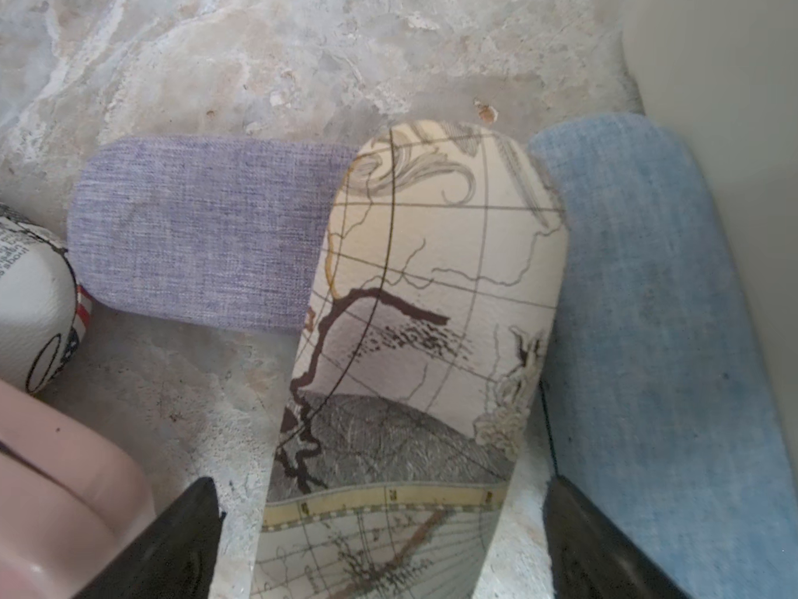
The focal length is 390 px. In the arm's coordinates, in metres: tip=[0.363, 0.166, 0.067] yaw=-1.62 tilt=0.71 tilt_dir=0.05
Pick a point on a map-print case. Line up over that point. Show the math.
Map-print case: at (416, 293)
Going straight down, the gripper lands at: (380, 489)
Offset right in the picture ~ 0.010 m
Offset up in the picture ~ 0.044 m
Picture right, in the arm's axes = (cos(yaw), sin(yaw)) = (cos(-1.62), sin(-1.62)) = (-0.049, -0.999)
Picture up, in the arm's axes = (-sin(yaw), cos(yaw)) = (0.999, -0.049)
Move = offset right * picture right + offset up * picture up = 0.010 * (-0.049, -0.999) + 0.044 * (0.999, -0.049) = (0.043, -0.012) m
Goal = tip + move = (0.363, 0.166) + (0.043, -0.012) = (0.406, 0.154) m
Length of the move = sqrt(0.043**2 + (-0.012)**2) = 0.045 m
Lined up before the move (within 0.02 m)? 0.045 >= 0.02, so no
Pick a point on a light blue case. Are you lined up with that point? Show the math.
Light blue case: at (640, 323)
Going straight down, the gripper lands at: (380, 489)
Offset right in the picture ~ 0.078 m
Offset up in the picture ~ 0.041 m
Picture right, in the arm's axes = (cos(yaw), sin(yaw)) = (cos(-1.62), sin(-1.62)) = (-0.049, -0.999)
Picture up, in the arm's axes = (-sin(yaw), cos(yaw)) = (0.999, -0.049)
Move = offset right * picture right + offset up * picture up = 0.078 * (-0.049, -0.999) + 0.041 * (0.999, -0.049) = (0.037, -0.080) m
Goal = tip + move = (0.363, 0.166) + (0.037, -0.080) = (0.400, 0.086) m
Length of the move = sqrt(0.037**2 + (-0.080)**2) = 0.088 m
Lined up (within 0.02 m)? 0.088 >= 0.02, so no
